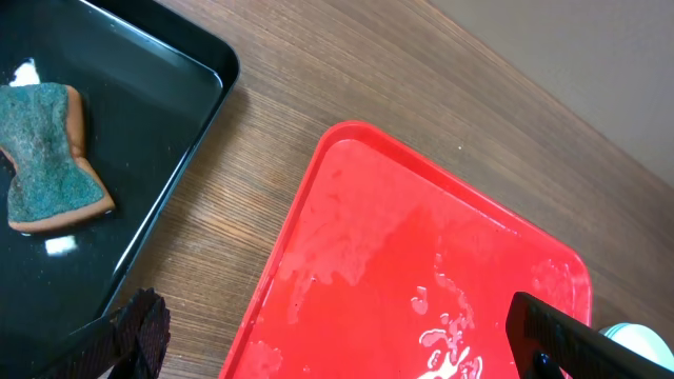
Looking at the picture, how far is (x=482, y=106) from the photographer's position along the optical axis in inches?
17.59

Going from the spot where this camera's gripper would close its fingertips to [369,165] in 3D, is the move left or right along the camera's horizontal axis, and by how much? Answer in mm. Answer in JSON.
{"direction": "right", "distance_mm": 33}

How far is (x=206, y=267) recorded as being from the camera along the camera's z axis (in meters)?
0.269

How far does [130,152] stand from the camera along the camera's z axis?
0.261 metres

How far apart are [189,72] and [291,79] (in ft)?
0.307

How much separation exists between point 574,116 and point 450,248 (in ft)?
1.140

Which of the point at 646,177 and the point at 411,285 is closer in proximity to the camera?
the point at 411,285

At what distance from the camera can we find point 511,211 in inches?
16.07

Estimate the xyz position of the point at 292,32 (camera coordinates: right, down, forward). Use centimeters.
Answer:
(-4.7, -16.3, 34.9)

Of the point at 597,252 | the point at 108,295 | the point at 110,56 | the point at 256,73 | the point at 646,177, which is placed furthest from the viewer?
the point at 646,177

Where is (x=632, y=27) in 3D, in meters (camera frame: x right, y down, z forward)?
(0.346, -0.191, 0.398)

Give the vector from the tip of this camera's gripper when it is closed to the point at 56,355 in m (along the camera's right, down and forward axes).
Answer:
(-0.051, -0.003, -0.033)

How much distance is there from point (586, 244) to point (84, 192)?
1.902 feet

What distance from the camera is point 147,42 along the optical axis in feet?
0.928

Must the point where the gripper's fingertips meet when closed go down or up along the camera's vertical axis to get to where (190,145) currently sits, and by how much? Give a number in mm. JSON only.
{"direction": "up", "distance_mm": 70}

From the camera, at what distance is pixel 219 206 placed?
282 millimetres

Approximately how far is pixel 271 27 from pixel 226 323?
0.277 meters

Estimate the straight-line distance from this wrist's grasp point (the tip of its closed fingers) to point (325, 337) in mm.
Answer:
220

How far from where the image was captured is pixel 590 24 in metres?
0.410

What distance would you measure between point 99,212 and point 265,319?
14.4 cm

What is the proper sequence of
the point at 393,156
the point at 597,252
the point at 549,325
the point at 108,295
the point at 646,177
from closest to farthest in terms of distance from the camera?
the point at 549,325
the point at 108,295
the point at 393,156
the point at 597,252
the point at 646,177

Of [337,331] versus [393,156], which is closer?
[337,331]

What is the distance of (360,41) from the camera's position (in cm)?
38.4

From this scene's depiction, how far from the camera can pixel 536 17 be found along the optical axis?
1.387ft

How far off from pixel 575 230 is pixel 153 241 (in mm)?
520

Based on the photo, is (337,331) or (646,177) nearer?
(337,331)

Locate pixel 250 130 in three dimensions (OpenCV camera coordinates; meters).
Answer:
(-0.079, -0.055, 0.308)
